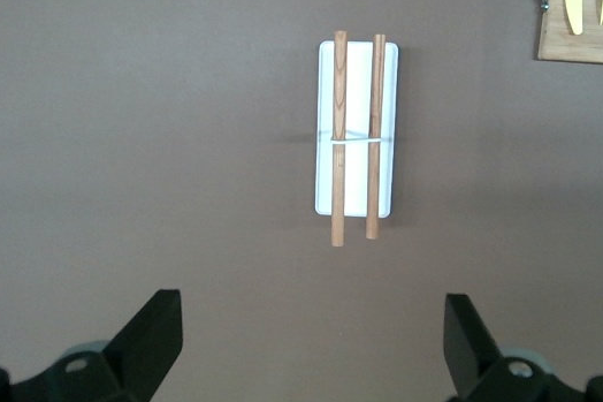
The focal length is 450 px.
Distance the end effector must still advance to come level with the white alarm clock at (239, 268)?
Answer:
no white alarm clock in this image
